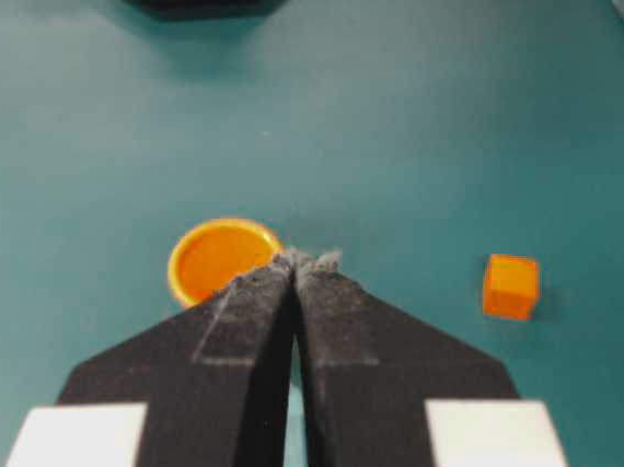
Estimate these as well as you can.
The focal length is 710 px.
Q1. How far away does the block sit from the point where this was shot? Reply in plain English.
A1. It's roughly 406 millimetres from the lens.

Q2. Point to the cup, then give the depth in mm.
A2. (x=219, y=259), 385 millimetres

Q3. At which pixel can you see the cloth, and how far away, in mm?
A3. I don't see the cloth anywhere in the frame.

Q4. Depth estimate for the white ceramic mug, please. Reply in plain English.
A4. The camera can't see the white ceramic mug from here.

